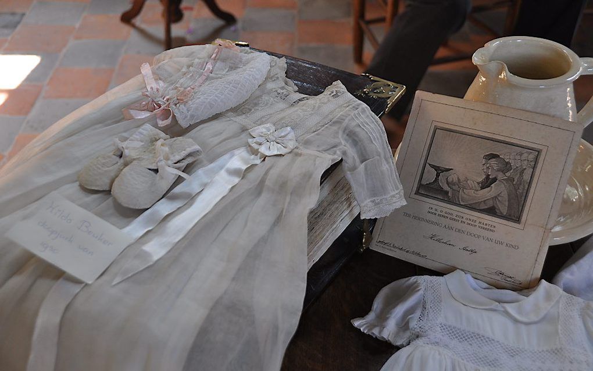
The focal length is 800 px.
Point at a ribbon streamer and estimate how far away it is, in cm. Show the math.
Pixel: (190, 214)
Endpoints: (113, 284), (258, 153)
Size in pixels = √((258 − 113)² + (284 − 153)²) = 195 px
Real size ≈ 20.7 cm
Distance = focal length × real size ÷ size in pixels = 800 × 20.7 ÷ 195 = 84.9 cm
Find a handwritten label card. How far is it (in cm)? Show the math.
Pixel: (70, 238)
Endpoints: (15, 224), (118, 254)
Size in pixels = √((118 − 15)² + (254 − 224)²) = 107 px
Real size ≈ 10.9 cm
Distance = focal length × real size ÷ size in pixels = 800 × 10.9 ÷ 107 = 81.5 cm
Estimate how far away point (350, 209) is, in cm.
98.0
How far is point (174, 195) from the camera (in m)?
0.873
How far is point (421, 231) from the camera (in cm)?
101.4
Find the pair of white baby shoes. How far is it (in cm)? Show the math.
Pixel: (140, 167)
Endpoints: (84, 186), (199, 147)
Size in pixels = √((199 − 84)² + (186 − 147)²) = 121 px
Real size ≈ 13.5 cm
Distance = focal length × real size ÷ size in pixels = 800 × 13.5 ÷ 121 = 89.3 cm
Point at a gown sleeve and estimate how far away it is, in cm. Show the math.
Pixel: (370, 166)
Endpoints: (357, 109), (383, 216)
Size in pixels = √((383 − 357)² + (216 − 109)²) = 110 px
Real size ≈ 13.0 cm
Distance = focal length × real size ÷ size in pixels = 800 × 13.0 ÷ 110 = 94.5 cm
